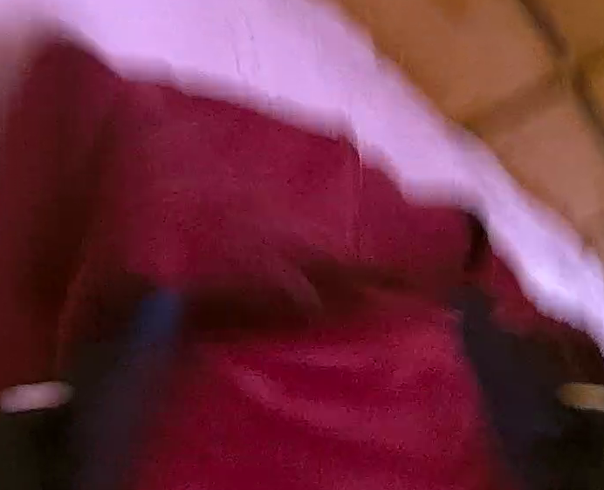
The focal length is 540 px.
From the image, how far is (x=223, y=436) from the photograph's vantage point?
0.606 feet

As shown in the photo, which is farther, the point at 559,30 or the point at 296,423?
the point at 559,30

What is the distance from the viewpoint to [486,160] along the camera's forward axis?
595 millimetres

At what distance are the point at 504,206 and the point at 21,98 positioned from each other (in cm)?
49.3

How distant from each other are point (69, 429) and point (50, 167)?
0.11 meters

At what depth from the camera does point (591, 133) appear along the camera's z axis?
0.59 m

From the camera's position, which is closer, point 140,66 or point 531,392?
point 531,392

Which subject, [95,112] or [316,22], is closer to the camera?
[95,112]

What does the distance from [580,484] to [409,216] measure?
28.3cm

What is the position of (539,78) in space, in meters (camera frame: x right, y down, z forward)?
(0.249, -0.166, 0.501)

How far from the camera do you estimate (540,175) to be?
2.209 ft

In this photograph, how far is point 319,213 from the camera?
0.813 ft

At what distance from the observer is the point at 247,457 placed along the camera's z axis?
189mm

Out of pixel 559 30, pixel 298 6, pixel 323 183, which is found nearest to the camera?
pixel 323 183

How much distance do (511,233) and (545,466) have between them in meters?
0.49

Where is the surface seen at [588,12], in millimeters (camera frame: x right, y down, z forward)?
(270, -207, 414)

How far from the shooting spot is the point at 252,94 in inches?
10.67

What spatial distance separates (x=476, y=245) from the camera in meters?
0.39

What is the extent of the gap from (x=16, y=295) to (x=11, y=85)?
74 millimetres

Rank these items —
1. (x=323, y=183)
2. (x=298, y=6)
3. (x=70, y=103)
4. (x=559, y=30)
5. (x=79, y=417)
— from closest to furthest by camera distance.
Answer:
1. (x=79, y=417)
2. (x=70, y=103)
3. (x=323, y=183)
4. (x=298, y=6)
5. (x=559, y=30)

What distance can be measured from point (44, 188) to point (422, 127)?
0.35 meters

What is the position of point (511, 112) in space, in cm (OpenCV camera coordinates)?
(23.6, -14.2, 55.5)

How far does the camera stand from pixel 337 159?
0.912ft
